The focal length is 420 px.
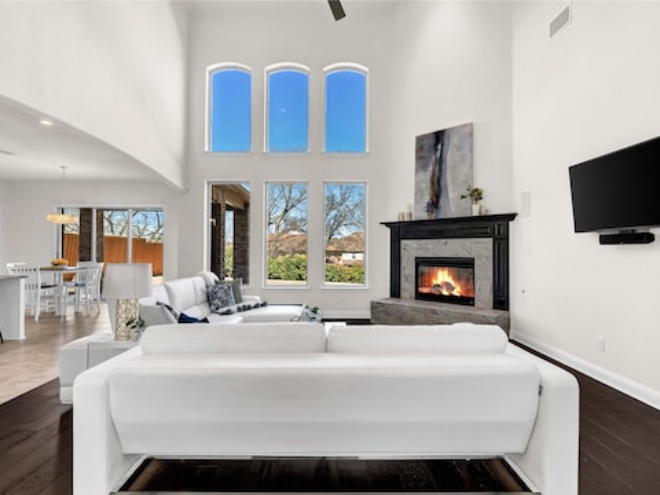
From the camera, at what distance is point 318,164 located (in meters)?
7.86

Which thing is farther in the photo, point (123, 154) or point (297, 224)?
point (297, 224)

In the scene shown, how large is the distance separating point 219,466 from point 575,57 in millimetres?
4934

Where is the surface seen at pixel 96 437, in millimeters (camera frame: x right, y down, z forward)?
(-1030, 841, 1845)

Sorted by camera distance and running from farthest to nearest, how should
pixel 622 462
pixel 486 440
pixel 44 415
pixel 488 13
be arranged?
pixel 488 13, pixel 44 415, pixel 622 462, pixel 486 440

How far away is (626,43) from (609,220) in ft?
5.05

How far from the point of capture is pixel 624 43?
3.71 meters

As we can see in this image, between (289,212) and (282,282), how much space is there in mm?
1329

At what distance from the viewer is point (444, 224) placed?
663 cm

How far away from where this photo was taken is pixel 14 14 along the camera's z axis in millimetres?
3171

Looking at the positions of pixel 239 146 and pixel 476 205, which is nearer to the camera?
pixel 476 205

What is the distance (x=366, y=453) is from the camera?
202cm

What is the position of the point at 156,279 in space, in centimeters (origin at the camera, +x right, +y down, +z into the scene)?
(-381, 71, 916)

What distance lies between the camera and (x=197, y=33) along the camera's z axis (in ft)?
25.4

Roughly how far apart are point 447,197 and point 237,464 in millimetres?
5283

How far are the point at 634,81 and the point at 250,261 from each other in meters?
6.13

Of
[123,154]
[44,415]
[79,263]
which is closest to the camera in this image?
[44,415]

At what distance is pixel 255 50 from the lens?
7.86m

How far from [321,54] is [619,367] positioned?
266 inches

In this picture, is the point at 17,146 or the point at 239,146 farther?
the point at 239,146

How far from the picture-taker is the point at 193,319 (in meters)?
3.47

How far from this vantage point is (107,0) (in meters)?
4.55

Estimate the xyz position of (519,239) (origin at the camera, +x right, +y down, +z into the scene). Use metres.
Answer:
(2.52, -0.10, 5.68)
